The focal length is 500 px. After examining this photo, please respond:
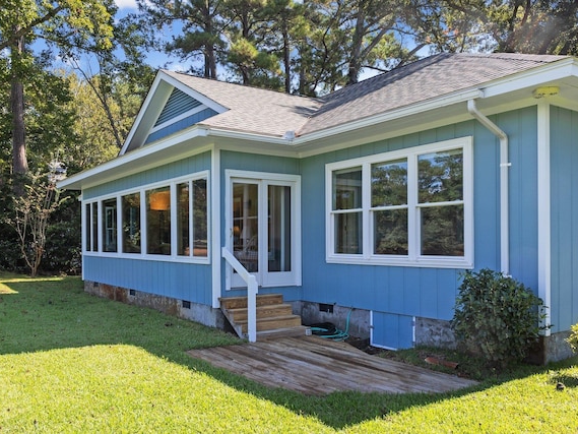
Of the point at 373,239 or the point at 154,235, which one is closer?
the point at 373,239

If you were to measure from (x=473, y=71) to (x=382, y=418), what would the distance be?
4.84 m

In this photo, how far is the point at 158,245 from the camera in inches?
352

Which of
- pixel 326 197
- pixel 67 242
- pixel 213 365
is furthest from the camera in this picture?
pixel 67 242

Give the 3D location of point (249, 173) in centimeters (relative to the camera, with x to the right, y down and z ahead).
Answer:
(-60, -66, 747)

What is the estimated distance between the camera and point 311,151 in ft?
25.4

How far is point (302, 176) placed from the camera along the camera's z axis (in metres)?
7.98

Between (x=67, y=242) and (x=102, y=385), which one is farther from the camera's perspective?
(x=67, y=242)

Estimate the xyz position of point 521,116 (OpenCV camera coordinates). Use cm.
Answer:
(240, -104, 519)

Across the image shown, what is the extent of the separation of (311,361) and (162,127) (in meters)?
7.18

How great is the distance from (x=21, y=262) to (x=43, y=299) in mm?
7818

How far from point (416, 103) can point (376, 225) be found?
182 cm

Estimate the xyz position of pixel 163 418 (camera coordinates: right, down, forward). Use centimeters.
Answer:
(-92, 147, 362)

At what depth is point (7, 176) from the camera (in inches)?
689

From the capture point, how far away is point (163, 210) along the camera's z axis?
8782 millimetres

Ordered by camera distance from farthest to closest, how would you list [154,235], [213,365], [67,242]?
[67,242] > [154,235] > [213,365]

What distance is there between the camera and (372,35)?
69.6ft

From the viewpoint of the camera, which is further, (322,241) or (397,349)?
(322,241)

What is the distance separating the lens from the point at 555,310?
200 inches

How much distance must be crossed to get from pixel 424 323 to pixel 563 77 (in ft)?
10.1

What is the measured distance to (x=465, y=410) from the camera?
12.5 ft

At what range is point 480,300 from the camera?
15.7 ft

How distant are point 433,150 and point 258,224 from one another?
114 inches
